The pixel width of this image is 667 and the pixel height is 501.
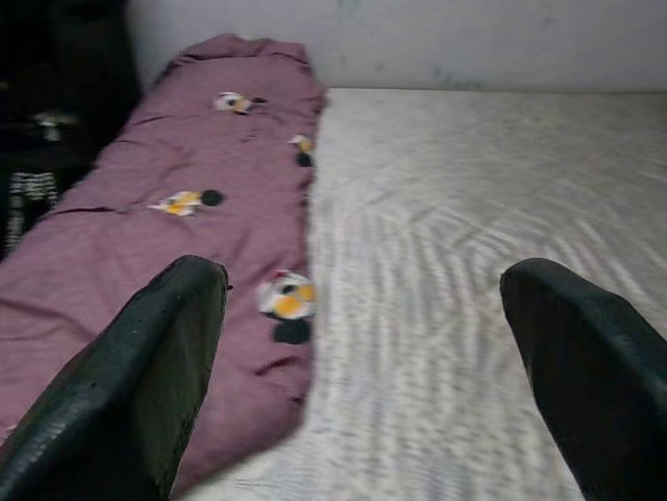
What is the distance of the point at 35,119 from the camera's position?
1.12m

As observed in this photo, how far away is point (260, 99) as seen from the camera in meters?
1.18

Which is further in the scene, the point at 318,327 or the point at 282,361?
the point at 318,327

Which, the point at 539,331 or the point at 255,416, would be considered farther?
the point at 255,416

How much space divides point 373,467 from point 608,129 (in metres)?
1.13

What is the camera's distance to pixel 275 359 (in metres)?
0.51

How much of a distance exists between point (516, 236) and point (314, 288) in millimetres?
380

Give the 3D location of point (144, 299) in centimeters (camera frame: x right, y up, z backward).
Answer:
(-3.2, -0.9, -7.2)

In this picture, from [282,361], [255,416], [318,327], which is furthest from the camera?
[318,327]

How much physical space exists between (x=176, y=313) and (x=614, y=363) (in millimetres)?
70

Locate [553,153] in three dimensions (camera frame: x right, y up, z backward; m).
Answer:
(0.531, 0.226, -1.014)

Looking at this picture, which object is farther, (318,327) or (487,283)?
(487,283)

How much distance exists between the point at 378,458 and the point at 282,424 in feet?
0.35

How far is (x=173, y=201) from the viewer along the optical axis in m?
0.79

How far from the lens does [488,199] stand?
84.6 centimetres

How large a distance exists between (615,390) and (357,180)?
0.86 m

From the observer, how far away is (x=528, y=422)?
1.565ft

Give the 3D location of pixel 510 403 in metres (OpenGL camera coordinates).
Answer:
(0.207, -0.182, -0.494)

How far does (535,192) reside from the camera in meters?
0.87

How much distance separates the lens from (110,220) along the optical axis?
74.6 cm

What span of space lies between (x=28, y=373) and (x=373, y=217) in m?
0.56

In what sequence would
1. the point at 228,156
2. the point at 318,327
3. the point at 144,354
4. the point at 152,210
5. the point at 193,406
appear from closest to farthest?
the point at 144,354 → the point at 193,406 → the point at 318,327 → the point at 152,210 → the point at 228,156

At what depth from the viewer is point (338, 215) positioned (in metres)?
0.80
